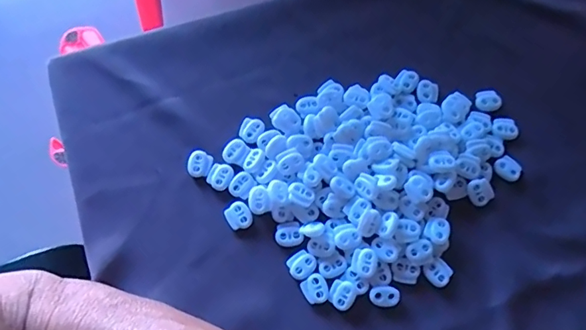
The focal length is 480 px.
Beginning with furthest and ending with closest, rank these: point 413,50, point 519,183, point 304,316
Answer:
1. point 413,50
2. point 519,183
3. point 304,316

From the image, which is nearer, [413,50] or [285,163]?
[285,163]

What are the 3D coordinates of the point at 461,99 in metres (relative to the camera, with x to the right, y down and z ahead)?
(0.148, -0.057, 0.424)

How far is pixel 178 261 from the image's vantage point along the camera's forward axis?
1.232 feet

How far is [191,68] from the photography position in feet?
1.41

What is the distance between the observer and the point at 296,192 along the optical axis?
1.257 feet

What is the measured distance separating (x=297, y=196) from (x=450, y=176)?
12.7 centimetres

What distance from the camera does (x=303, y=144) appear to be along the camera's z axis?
1.318 ft

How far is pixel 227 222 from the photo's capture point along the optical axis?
15.15 inches

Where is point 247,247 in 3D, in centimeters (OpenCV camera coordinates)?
(-3.6, 6.5, 38.2)

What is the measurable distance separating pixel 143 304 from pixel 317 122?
0.21m

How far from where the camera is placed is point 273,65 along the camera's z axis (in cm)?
43.1

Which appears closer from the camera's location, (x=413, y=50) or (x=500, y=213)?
(x=500, y=213)

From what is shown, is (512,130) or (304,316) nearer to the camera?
(304,316)

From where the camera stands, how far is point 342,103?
0.41 meters

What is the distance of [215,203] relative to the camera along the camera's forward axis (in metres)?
0.39

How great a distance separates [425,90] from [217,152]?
19.0cm

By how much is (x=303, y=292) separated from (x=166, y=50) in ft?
0.80

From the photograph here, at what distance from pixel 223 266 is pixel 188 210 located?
5.3 centimetres

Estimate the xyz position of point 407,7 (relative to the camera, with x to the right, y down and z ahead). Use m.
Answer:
(0.108, -0.148, 0.455)

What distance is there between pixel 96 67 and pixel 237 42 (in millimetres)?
125

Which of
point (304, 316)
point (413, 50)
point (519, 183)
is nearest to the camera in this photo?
point (304, 316)

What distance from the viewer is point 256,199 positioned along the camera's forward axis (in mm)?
384
